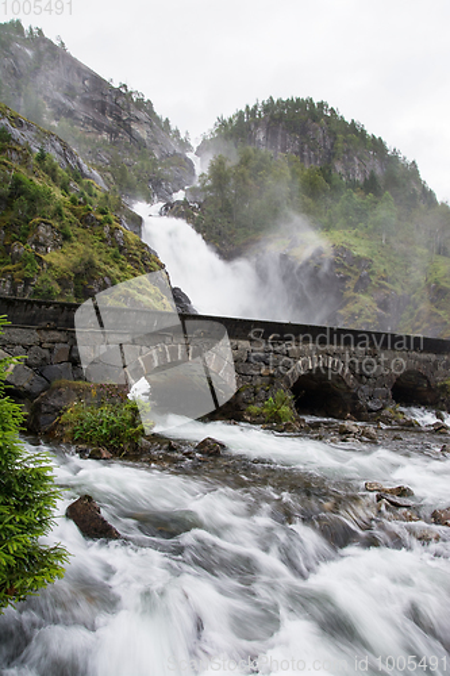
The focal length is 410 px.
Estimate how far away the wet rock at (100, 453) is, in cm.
615.6
